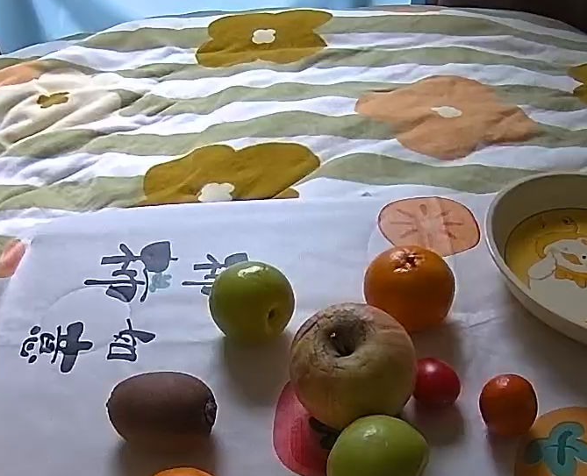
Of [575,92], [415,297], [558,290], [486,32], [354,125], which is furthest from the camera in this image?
[486,32]

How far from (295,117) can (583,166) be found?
0.46 metres

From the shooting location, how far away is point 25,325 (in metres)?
0.46

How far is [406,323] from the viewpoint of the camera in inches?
16.64

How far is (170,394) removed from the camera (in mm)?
361

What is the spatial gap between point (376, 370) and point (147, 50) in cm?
117.1

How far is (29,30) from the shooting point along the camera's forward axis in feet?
5.55

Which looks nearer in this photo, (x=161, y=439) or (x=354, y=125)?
(x=161, y=439)

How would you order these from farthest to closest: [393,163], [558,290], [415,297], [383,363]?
[393,163] > [558,290] > [415,297] > [383,363]

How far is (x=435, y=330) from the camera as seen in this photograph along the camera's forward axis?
1.433 feet

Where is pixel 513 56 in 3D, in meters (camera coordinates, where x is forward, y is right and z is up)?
(1.236, 0.436, 0.377)

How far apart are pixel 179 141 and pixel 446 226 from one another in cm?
62.5

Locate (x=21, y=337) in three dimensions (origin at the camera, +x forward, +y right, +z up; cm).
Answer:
(44.9, -20.1, -6.8)

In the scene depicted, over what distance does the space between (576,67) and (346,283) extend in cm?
98.9

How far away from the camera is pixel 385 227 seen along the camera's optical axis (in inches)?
20.84

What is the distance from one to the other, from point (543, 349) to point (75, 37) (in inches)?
54.26

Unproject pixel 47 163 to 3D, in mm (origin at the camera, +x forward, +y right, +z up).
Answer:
(1035, -406, 133)

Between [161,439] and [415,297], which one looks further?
[415,297]

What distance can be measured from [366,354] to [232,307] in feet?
0.34

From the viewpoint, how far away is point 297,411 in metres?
0.39

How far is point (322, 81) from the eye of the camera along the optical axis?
116.3 cm

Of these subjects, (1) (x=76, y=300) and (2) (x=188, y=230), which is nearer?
(1) (x=76, y=300)

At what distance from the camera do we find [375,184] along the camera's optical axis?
89.7 centimetres
